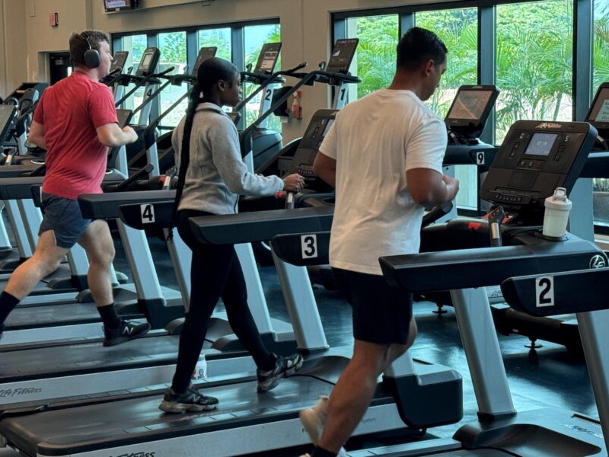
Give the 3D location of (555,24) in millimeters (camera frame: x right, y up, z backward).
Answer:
(1921, 1559, -7769)

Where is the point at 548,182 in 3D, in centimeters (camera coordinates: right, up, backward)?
(78, 15, -324)

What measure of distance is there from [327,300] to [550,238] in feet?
11.1

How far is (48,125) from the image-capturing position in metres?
4.43

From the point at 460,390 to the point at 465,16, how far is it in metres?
5.43

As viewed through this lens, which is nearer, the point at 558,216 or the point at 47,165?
the point at 558,216

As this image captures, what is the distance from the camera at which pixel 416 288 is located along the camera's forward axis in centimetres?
261

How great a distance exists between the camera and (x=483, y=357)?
3410 mm

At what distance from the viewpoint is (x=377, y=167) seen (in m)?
2.76

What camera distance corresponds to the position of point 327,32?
9.43 m

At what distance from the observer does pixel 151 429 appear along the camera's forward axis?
10.9 feet

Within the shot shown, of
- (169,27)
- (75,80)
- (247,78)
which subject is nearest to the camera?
(75,80)

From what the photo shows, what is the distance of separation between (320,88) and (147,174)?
4.44 meters

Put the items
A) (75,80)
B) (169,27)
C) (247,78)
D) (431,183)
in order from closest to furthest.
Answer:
(431,183)
(75,80)
(247,78)
(169,27)

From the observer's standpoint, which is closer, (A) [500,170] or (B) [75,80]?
(A) [500,170]

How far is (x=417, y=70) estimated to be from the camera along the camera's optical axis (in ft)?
9.12

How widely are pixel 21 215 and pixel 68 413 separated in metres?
3.27

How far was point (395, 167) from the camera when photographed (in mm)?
2741

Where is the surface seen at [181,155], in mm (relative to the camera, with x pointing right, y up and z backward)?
(-425, 251, -3496)

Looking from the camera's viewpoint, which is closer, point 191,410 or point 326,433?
point 326,433

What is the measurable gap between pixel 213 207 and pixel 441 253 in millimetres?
1037

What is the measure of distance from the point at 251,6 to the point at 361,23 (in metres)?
1.55

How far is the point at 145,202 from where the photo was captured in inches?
165
